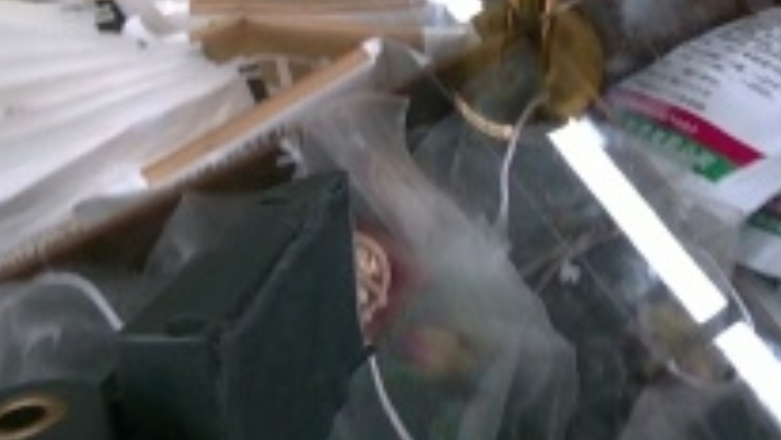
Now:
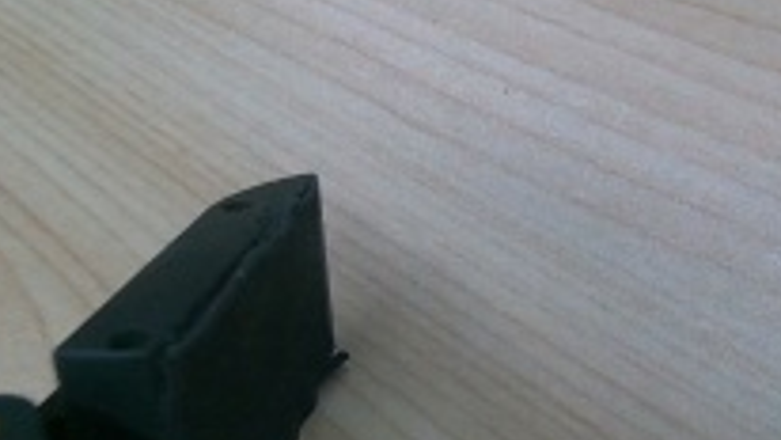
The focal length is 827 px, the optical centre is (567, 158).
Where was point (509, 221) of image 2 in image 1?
out of view
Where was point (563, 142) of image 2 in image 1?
out of view
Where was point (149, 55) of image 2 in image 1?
out of view
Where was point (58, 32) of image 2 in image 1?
out of view
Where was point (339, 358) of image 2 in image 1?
on the gripper
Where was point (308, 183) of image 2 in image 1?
on the gripper
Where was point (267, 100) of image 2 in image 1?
out of view
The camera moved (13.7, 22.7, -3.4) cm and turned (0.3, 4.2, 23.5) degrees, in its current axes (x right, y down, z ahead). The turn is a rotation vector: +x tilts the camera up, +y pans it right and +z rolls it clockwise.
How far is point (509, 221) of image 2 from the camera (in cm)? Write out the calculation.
Same point in image 1: out of view, so can't triangulate
Estimated depth ≈ 11.2 cm
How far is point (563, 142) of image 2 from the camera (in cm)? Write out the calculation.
Same point in image 1: out of view, so can't triangulate
Estimated depth ≈ 11.7 cm
